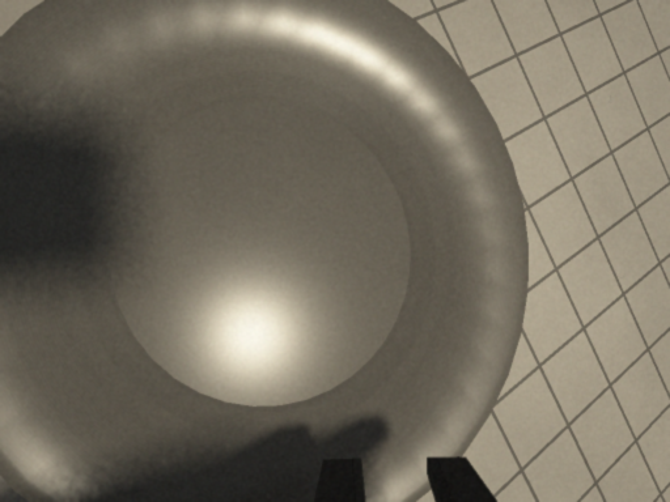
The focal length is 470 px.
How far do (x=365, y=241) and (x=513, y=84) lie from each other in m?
0.09

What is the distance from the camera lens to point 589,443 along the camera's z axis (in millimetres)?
170

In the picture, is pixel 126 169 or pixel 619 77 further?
pixel 619 77

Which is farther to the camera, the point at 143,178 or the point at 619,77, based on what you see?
the point at 619,77

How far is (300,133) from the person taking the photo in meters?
0.13

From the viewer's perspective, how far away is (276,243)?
12.8 cm

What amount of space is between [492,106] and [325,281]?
0.09 m

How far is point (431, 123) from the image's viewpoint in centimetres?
14.0

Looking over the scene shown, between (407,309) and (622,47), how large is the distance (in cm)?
14.7

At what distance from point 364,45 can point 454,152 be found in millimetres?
40

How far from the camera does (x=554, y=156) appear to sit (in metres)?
0.17

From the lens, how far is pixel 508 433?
0.16m

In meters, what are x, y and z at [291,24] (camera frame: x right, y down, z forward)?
(-0.012, -0.060, 0.125)

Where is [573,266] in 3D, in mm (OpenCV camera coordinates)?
(88, 6, 174)

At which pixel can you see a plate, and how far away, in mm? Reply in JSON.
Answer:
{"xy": [246, 251], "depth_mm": 125}

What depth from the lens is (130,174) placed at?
116mm

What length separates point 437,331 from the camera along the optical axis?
0.455ft

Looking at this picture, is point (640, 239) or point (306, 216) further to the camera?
point (640, 239)
